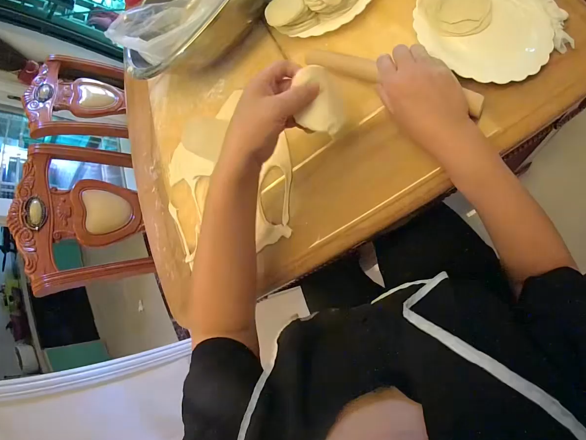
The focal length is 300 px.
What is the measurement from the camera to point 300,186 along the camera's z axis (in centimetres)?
39.1

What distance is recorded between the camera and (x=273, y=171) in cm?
41.4

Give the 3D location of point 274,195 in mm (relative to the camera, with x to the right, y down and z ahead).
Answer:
(-25, -33, 409)

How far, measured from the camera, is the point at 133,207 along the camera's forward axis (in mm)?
895

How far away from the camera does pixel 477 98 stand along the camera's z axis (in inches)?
10.09

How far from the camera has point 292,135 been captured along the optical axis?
40.4 cm

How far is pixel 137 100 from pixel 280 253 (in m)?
0.576

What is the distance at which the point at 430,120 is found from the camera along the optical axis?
26.6 cm

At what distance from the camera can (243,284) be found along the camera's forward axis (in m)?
0.336

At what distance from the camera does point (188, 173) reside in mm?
518

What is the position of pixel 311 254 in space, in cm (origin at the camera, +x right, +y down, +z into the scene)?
(2.4, 4.4, 38.8)

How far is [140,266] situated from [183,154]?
322mm

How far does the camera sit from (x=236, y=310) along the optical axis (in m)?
0.332

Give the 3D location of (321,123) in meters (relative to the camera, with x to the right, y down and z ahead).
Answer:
(0.028, -0.098, 0.295)
